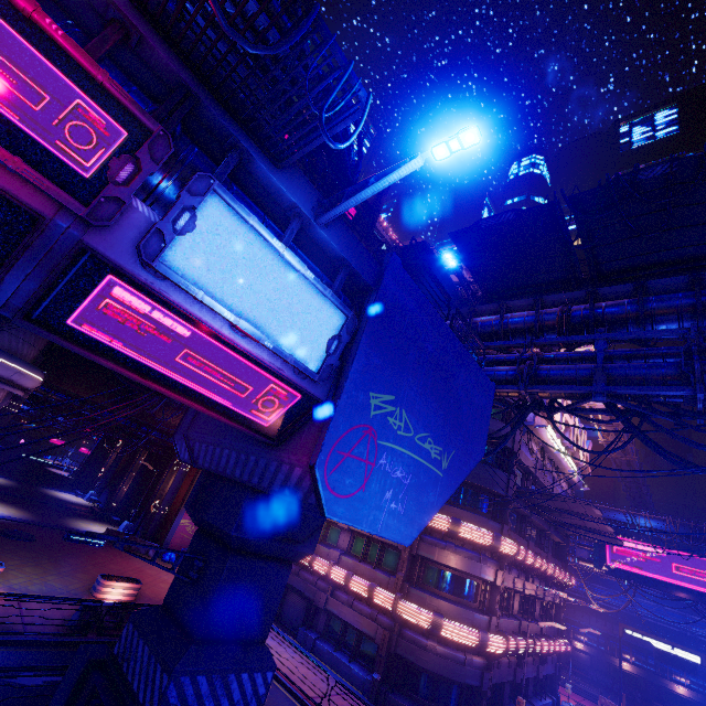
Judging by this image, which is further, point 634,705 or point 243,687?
point 634,705

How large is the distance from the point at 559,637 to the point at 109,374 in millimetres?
42033

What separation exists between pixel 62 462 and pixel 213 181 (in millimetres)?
80929

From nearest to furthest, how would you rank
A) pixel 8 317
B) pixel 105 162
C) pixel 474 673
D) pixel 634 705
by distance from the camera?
1. pixel 105 162
2. pixel 8 317
3. pixel 474 673
4. pixel 634 705

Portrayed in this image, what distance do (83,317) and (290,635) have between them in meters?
25.4

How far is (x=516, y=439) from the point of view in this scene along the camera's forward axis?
2317 cm

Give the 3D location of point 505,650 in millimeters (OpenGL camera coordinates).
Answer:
(7987, -15541, -18453)

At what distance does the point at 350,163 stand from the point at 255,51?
48.9 feet

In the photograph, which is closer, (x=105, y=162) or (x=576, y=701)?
(x=105, y=162)

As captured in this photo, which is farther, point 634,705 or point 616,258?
point 634,705

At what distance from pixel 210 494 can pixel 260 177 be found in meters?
8.15

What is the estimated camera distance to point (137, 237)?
484cm

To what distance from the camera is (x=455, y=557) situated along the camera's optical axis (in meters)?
19.6

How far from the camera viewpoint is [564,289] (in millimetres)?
14883

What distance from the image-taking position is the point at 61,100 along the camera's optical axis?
157 inches

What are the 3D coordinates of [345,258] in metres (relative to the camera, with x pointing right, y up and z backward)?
(-0.16, 2.05, -7.68)

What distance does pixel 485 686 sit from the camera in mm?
17875

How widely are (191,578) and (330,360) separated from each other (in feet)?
22.5

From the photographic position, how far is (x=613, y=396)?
12.5m

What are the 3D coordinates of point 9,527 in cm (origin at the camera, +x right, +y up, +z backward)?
(-2274, -1157, -2336)

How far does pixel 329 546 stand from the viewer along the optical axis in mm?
24516

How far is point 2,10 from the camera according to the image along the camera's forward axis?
11.9ft

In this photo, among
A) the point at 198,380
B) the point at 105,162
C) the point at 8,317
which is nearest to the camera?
the point at 105,162
